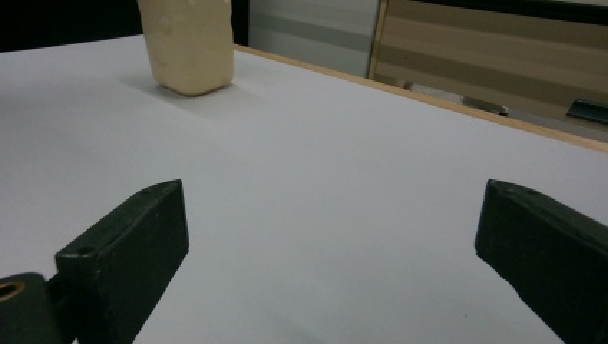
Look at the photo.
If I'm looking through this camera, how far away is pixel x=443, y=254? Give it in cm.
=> 19.2
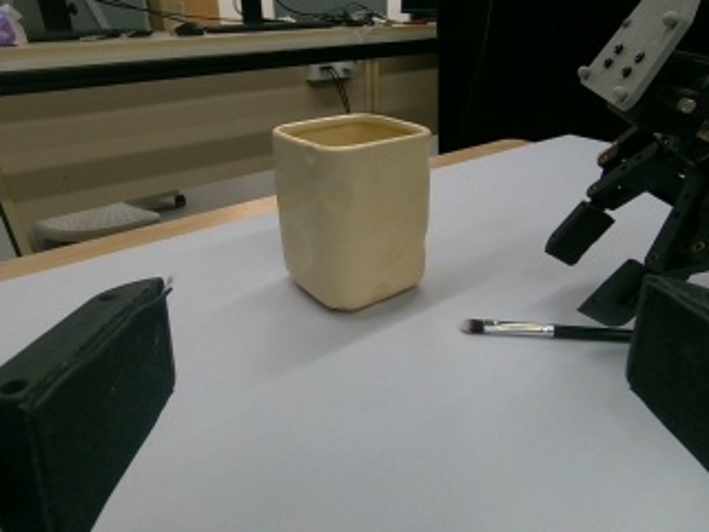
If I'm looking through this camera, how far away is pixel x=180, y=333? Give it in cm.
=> 30.0
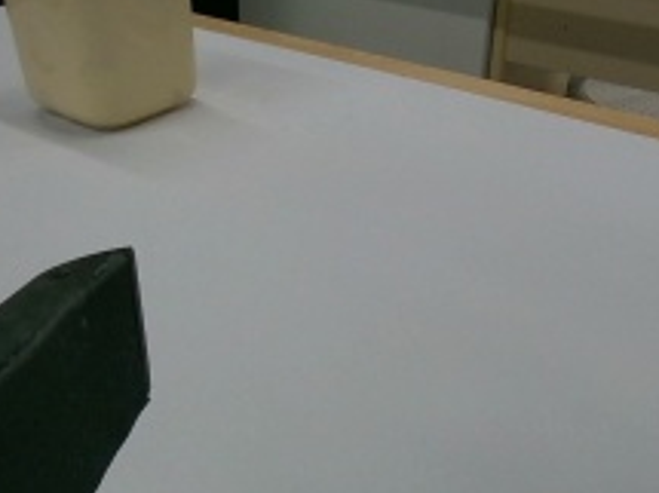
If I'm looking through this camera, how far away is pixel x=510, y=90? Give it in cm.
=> 52.2
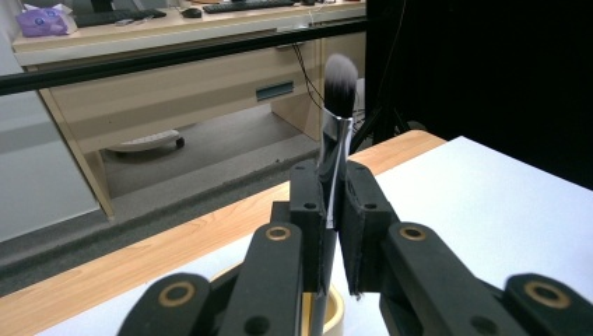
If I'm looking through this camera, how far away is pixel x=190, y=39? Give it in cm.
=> 115.6
